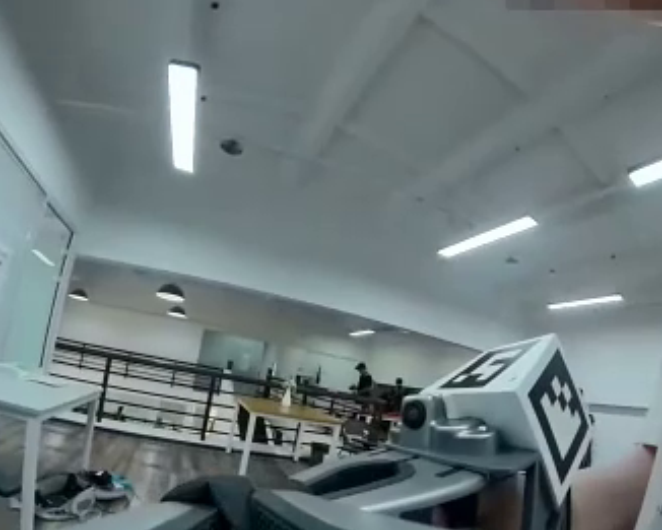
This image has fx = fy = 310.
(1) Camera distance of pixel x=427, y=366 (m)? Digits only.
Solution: 5.45
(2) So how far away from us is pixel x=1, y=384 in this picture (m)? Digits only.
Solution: 0.90
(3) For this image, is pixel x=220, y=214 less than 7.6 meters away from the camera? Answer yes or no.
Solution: yes
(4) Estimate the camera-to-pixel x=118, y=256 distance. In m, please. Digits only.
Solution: 3.03
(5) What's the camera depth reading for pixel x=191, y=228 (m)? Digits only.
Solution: 3.47
